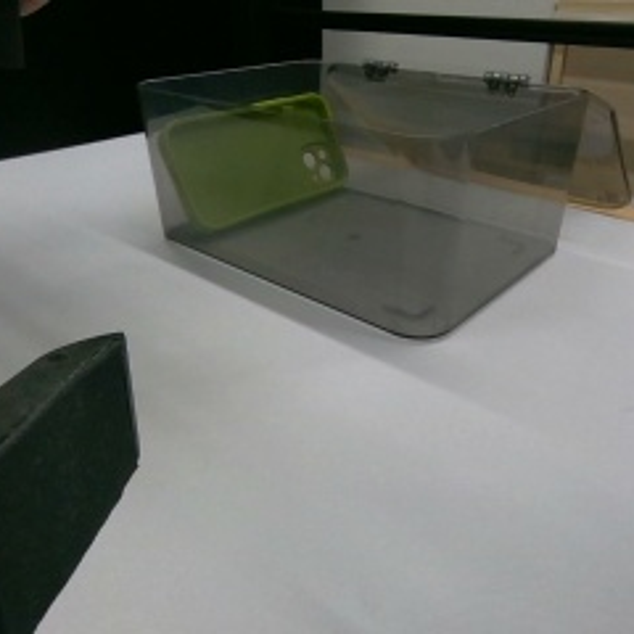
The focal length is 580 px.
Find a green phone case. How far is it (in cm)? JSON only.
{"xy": [254, 159], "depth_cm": 29.6}
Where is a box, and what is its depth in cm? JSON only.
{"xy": [363, 178], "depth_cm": 25.4}
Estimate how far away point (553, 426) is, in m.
0.226
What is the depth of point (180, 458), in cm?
21.2
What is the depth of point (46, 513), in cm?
6.9
